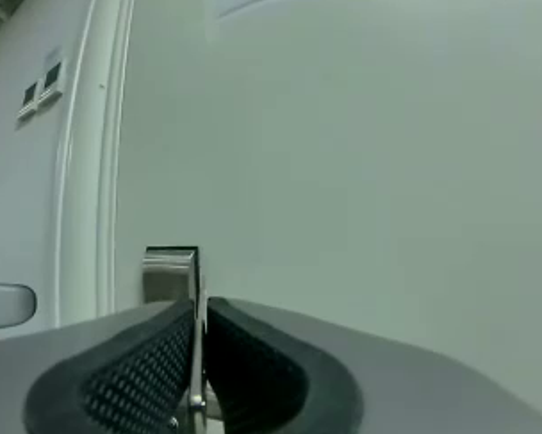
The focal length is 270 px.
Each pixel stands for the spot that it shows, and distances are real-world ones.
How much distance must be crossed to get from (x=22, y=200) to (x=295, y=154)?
54.0 cm

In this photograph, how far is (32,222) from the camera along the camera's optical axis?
14.77 inches

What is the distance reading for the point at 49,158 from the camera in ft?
1.223

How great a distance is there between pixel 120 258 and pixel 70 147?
192 mm

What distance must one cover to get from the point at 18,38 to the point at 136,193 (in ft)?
3.109

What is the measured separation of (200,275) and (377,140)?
0.686 ft

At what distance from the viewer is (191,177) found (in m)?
0.281

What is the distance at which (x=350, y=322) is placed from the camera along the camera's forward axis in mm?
226

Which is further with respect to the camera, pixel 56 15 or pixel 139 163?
pixel 56 15

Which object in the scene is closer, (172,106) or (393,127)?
(393,127)

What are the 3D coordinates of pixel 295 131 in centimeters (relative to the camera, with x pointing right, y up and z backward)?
(2.5, 8.0, -25.0)

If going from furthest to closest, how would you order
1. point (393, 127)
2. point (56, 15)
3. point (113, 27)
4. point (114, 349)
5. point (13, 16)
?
1. point (13, 16)
2. point (56, 15)
3. point (113, 27)
4. point (393, 127)
5. point (114, 349)

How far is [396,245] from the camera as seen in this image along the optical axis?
0.220m

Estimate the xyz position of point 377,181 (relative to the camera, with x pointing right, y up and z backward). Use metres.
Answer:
(0.090, 0.028, -0.227)

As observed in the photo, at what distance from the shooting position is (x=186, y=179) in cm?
28.2

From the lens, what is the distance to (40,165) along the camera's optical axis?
383 millimetres

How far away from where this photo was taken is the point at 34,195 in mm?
381
